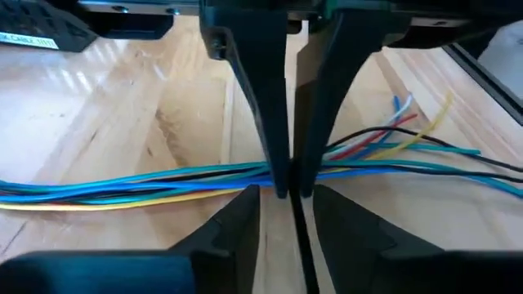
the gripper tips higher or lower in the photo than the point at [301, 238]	higher
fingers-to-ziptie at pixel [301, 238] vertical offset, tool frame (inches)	down 1
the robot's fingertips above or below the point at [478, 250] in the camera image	above
